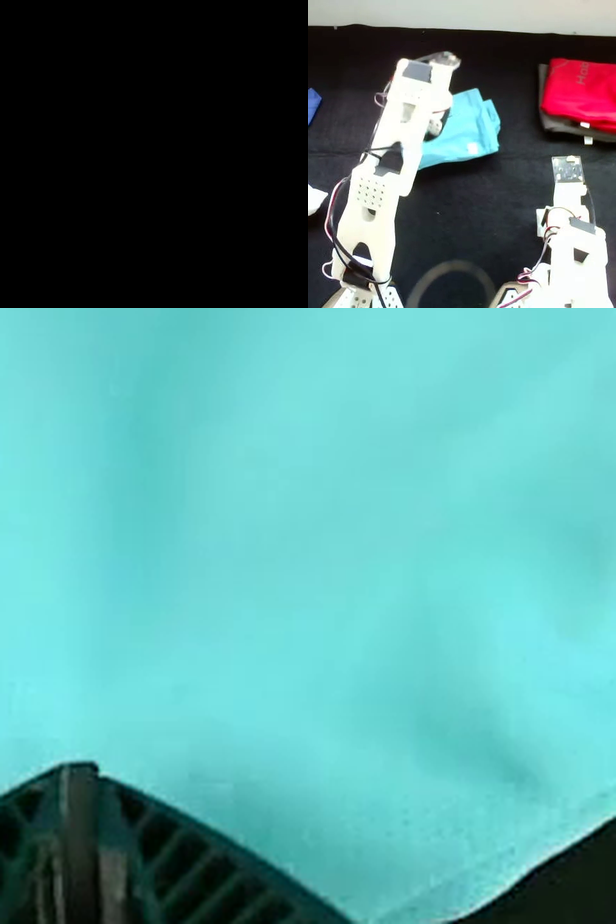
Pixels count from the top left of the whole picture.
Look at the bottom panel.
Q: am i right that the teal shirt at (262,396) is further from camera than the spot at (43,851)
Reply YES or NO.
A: YES.
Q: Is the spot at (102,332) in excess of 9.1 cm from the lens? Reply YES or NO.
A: YES.
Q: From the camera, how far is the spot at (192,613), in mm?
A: 154 mm.
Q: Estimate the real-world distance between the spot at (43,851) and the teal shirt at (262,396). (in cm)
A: 5.8 cm.
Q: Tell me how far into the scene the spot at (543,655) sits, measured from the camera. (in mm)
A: 158 mm.
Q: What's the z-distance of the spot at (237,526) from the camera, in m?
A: 0.150 m.
